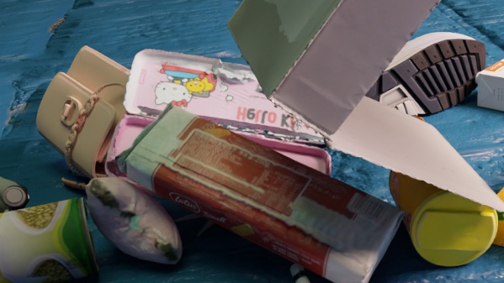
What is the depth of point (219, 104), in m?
0.695
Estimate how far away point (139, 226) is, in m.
0.639
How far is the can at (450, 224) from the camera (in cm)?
63.2
